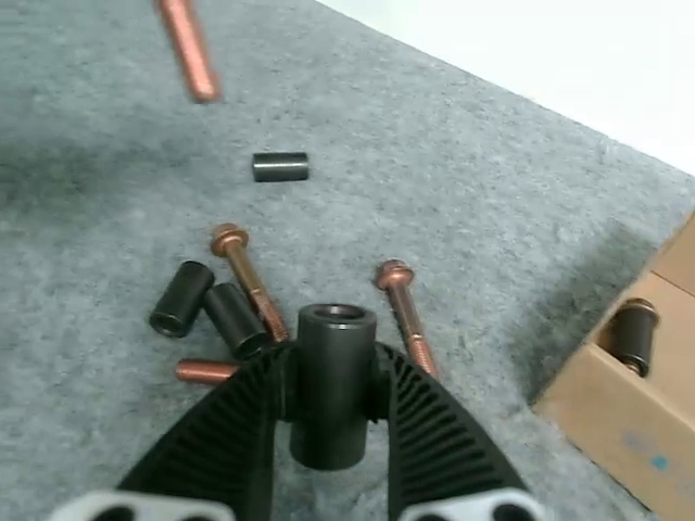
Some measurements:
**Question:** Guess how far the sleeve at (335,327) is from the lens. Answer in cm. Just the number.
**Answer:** 11.5

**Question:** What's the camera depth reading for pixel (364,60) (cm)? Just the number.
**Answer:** 45.5

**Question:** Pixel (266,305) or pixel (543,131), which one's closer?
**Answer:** pixel (266,305)

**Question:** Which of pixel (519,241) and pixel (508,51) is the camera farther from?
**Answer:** pixel (508,51)

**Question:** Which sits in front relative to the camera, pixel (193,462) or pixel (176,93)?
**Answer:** pixel (193,462)

